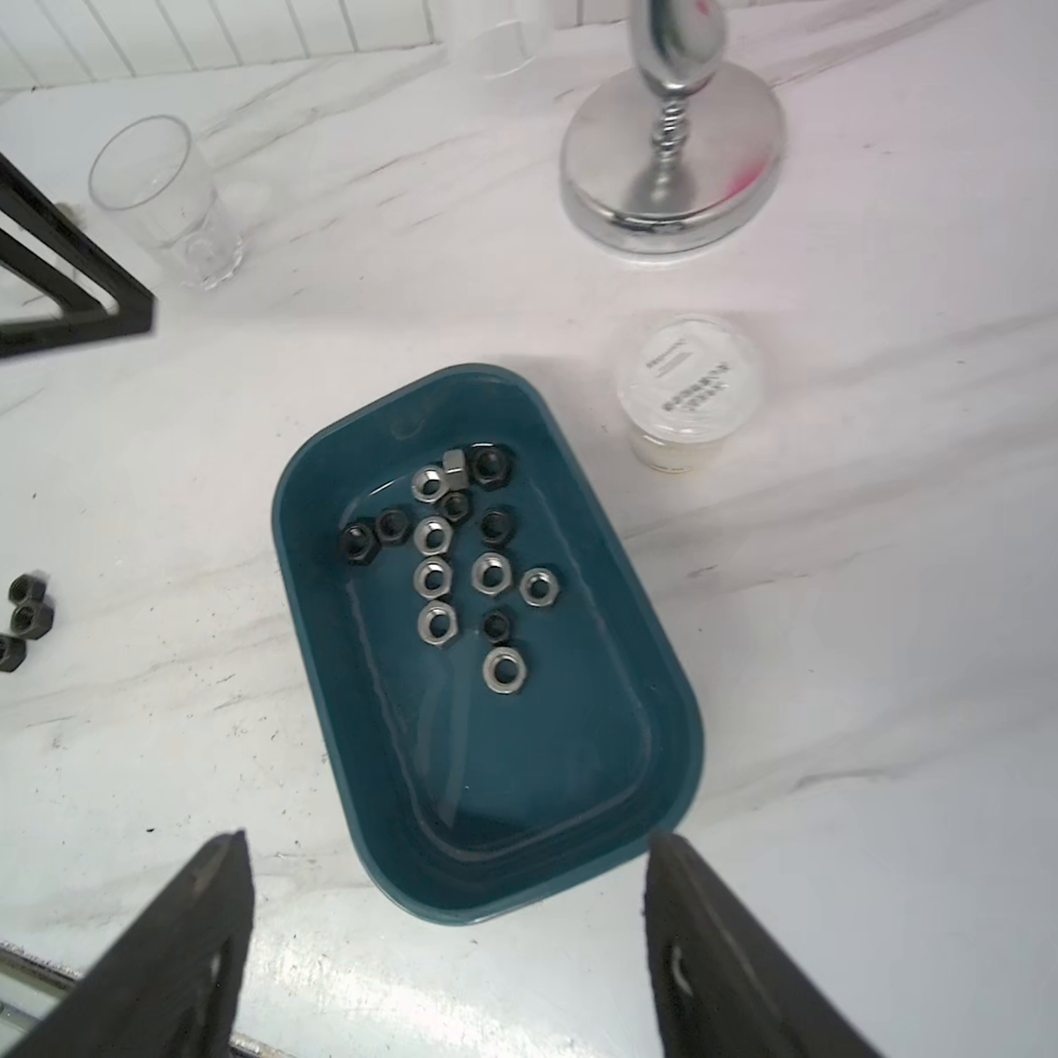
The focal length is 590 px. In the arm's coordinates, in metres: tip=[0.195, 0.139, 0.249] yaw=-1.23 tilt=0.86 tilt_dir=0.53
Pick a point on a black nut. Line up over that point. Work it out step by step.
Black nut: pixel (6, 651)
Where the gripper would land: (550, 807)
Error right in the image ≈ -0.361 m
Error up in the image ≈ 0.085 m
Image right, in the arm's axes = (cos(yaw), sin(yaw)) = (cos(-1.23), sin(-1.23)) = (0.334, -0.942)
Image up, in the arm's axes = (-sin(yaw), cos(yaw)) = (0.942, 0.334)
Move = error right × image right + error up × image up = -0.361 × (0.334, -0.942) + 0.085 × (0.942, 0.334) = (-0.041, 0.368) m
Goal = tip + move = (0.195, 0.139) + (-0.041, 0.368) = (0.154, 0.507) m
Distance to move = √((-0.041)² + 0.368²) = 0.370 m
Lined up before moving (within 0.02 m)? 0.370 ≥ 0.02, so no
